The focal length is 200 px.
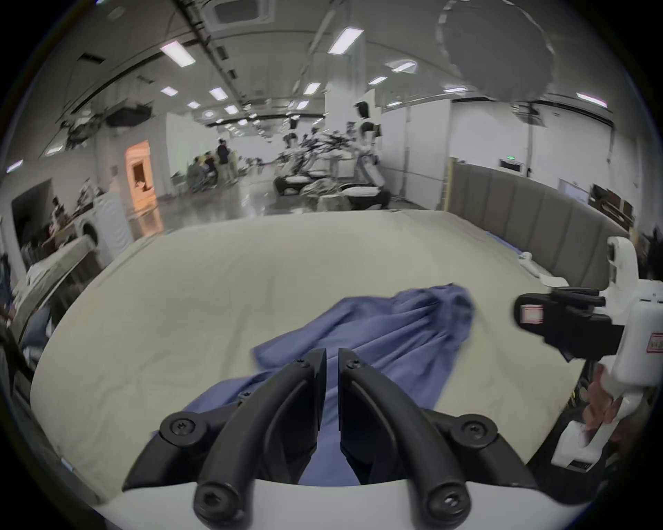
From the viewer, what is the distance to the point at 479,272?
1.700 feet

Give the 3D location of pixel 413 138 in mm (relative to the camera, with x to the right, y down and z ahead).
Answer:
(1397, -2182, 2712)

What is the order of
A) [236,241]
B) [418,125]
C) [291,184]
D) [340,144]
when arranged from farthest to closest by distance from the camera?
[291,184] > [418,125] > [340,144] > [236,241]

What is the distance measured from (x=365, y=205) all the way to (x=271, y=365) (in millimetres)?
2528

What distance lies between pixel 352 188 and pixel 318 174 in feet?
8.583

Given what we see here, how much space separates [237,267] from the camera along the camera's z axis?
52.0 cm

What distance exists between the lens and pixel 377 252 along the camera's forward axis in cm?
61.0

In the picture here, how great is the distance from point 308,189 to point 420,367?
1.531m

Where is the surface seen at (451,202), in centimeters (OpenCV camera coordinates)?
(80.3, -42.6, 111.3)

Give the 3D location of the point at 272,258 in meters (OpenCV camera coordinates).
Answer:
(-0.176, -0.021, 0.562)

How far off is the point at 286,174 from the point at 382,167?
2087mm

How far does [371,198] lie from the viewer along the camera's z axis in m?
2.478

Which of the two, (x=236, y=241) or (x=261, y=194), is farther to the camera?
(x=261, y=194)

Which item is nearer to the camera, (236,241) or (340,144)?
(236,241)

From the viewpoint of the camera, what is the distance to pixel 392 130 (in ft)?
10.453

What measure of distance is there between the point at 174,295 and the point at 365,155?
8.671ft

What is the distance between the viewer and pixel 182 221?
278.5cm

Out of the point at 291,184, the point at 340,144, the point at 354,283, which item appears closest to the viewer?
the point at 354,283

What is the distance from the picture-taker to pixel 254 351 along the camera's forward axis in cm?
28.1

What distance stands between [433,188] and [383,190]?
863 mm

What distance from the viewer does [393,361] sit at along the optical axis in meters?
0.259

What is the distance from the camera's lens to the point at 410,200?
3.250m

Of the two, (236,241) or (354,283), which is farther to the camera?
(236,241)
